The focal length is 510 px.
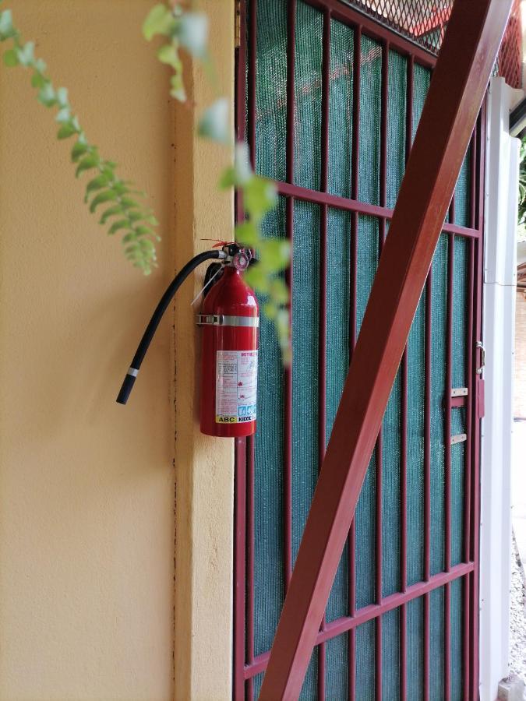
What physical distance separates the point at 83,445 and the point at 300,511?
0.83 m

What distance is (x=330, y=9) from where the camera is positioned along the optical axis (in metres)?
1.76

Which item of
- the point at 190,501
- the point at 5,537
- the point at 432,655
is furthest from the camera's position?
the point at 432,655

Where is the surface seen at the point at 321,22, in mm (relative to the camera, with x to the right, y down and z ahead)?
(202, -1135, 1765)

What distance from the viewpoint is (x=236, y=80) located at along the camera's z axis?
157 cm

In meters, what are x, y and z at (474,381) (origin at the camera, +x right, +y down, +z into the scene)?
(1.02, 0.15, 2.46)

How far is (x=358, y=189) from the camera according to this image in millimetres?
1921

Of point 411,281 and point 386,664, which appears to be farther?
point 386,664

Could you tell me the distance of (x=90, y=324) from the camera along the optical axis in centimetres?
130

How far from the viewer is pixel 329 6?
68.9 inches

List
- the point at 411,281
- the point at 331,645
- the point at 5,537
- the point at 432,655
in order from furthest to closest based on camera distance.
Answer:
the point at 432,655, the point at 331,645, the point at 5,537, the point at 411,281

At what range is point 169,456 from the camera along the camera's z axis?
145 centimetres

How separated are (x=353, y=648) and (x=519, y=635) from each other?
2.14 m

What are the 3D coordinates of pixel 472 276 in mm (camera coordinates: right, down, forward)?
(990, -348, 2412)

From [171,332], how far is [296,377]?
0.53 meters

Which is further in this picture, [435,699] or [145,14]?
[435,699]

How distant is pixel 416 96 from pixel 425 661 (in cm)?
244

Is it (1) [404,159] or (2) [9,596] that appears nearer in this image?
(2) [9,596]

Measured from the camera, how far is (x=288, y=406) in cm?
172

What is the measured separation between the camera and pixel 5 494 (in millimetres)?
1194

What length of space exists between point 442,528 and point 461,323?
3.12ft

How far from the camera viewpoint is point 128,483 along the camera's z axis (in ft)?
4.49

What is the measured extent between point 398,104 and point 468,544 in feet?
6.55
